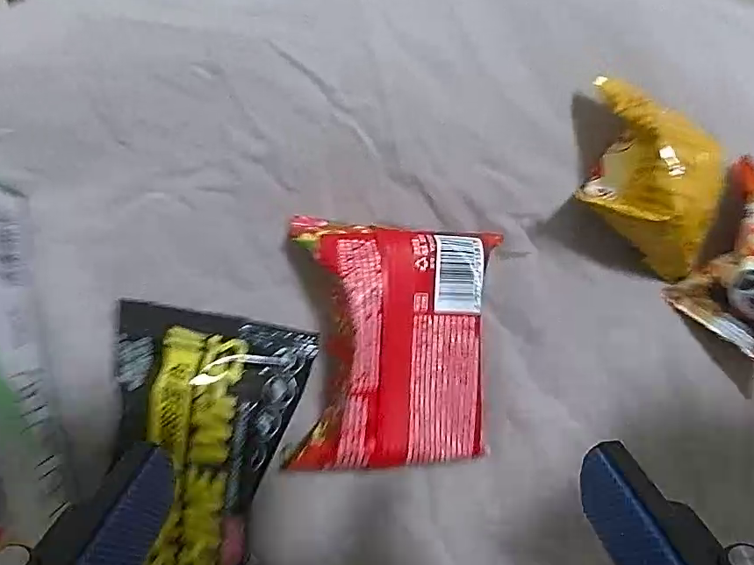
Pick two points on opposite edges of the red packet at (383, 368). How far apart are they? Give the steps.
Real size ~ 8.8 cm
Opposite edges: (375, 469), (395, 228)
Size in pixels = sqrt((395 - 375)**2 + (469 - 228)**2) = 242 px
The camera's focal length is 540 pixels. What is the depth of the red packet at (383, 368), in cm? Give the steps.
Depth = focal length * real size / size in pixels = 540 * 8.8 / 242 = 19.6 cm
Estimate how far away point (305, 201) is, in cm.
20.1
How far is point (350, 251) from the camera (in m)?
0.194
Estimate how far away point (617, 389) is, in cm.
21.8
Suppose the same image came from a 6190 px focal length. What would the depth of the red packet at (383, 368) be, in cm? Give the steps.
Depth = focal length * real size / size in pixels = 6190 * 8.8 / 242 = 225.1 cm
